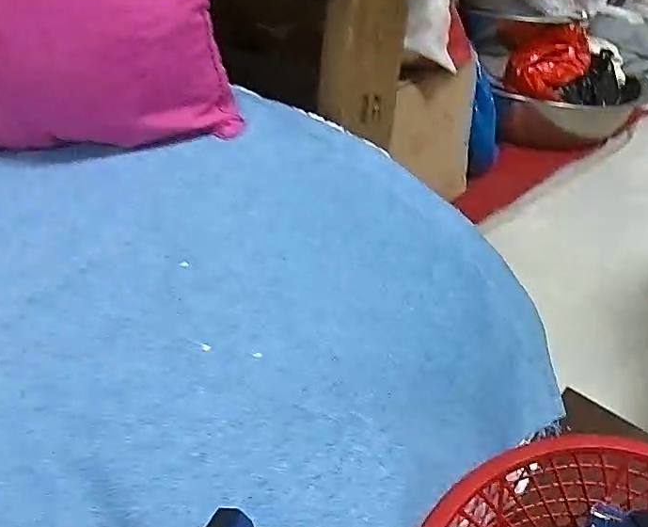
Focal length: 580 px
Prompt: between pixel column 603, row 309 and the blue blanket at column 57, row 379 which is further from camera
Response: Pixel column 603, row 309 is the farther one.

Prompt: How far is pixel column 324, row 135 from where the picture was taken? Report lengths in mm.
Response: Roughly 463 millimetres from the viewpoint.

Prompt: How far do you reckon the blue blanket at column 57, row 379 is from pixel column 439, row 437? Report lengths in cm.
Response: That's roughly 20.6 centimetres.

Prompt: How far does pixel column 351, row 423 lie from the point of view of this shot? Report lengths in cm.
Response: Roughly 27.2 centimetres.

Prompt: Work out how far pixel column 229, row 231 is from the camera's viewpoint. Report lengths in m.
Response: Pixel column 229, row 231 sits about 0.362 metres away.

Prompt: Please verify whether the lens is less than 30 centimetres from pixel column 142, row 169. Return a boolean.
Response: False

